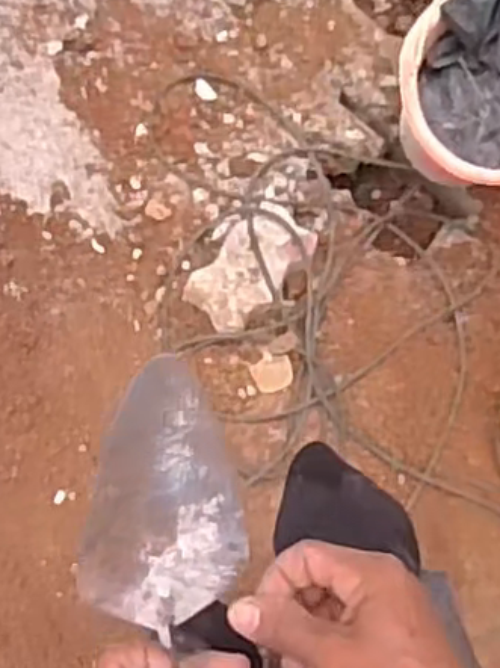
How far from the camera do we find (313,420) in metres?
1.314

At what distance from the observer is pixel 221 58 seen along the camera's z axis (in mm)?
1525

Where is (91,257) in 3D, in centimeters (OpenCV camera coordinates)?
(-22.4, -10.8, 135.9)

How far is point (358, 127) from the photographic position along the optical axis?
1.510 meters

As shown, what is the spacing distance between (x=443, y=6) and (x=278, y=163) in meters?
0.317

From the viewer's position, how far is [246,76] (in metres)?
1.523

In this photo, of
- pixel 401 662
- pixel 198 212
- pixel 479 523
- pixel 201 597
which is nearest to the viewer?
pixel 401 662

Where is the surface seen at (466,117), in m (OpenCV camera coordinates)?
(0.313, -0.315, 1.432)

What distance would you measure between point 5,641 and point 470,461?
652mm

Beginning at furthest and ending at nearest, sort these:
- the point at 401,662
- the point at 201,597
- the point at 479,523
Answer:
the point at 479,523, the point at 201,597, the point at 401,662

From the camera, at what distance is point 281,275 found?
137.4 cm

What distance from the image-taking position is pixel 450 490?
1.245 meters

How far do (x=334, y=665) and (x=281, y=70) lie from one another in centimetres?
123.2

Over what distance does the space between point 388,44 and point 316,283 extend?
0.421 meters

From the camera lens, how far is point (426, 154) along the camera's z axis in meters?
1.425

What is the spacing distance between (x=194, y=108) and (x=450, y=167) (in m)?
0.397

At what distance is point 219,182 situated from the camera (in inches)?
57.12

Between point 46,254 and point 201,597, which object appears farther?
point 46,254

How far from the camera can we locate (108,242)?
1.377 metres

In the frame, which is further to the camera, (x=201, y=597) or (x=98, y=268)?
(x=98, y=268)

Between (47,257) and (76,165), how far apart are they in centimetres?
15.1

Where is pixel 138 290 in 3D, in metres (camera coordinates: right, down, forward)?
(-0.158, -0.061, 1.363)

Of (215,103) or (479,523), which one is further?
(215,103)
